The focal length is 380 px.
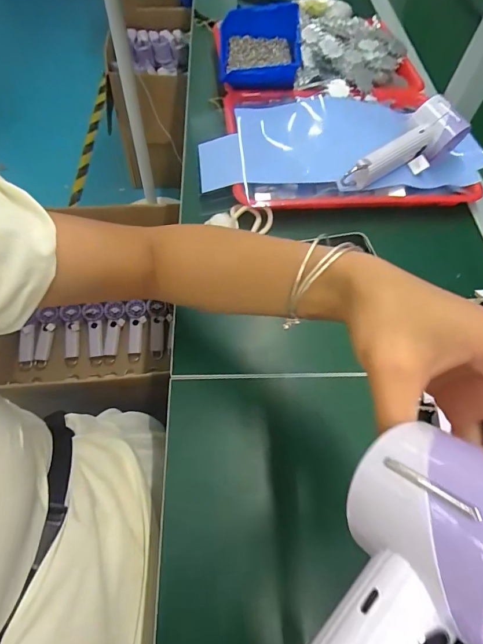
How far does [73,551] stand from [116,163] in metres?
1.262

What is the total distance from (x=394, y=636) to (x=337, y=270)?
17.0 centimetres

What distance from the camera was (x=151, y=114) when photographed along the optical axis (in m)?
1.072

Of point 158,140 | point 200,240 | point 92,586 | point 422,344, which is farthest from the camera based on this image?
point 158,140

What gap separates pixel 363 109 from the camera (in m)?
0.581

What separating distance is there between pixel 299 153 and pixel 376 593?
25.15 inches

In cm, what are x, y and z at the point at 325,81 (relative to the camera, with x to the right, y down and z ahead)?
(12.5, -35.7, 57.2)

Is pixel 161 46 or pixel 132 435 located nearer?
pixel 132 435

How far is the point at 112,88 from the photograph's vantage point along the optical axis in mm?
1075

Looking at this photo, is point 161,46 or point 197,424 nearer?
point 197,424

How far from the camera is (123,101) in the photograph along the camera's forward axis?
109.4 cm

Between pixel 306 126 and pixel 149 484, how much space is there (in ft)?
1.832

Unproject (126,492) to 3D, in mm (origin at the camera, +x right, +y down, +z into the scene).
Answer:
(-124, 184, 404)

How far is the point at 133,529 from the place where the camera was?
0.390 meters

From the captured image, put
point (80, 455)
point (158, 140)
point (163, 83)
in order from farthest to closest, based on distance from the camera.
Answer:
point (158, 140)
point (163, 83)
point (80, 455)

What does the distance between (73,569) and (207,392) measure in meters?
0.202

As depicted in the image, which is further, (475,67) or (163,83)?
(163,83)

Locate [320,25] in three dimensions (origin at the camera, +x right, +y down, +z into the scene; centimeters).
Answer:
(13.0, -48.7, 63.1)

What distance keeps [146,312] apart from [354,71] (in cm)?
78.3

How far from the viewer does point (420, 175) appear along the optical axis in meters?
0.497

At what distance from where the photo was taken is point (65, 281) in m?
0.315

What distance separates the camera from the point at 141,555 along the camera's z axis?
1.269 ft

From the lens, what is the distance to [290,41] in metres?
0.574
